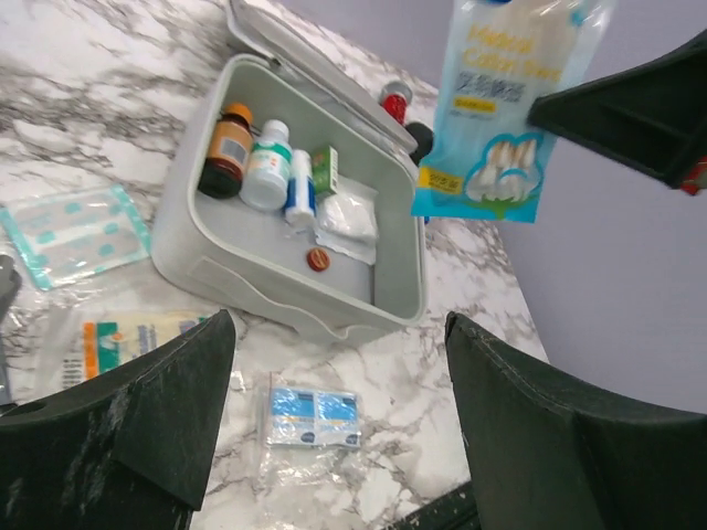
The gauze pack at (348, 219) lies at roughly 500 millimetres from the camera.
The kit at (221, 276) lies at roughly 329 millimetres from the camera.
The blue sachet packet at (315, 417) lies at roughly 389 millimetres from the camera.
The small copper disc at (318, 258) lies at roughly 456 millimetres from the camera.
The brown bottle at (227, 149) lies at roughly 388 millimetres from the camera.
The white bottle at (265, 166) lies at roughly 415 millimetres from the camera.
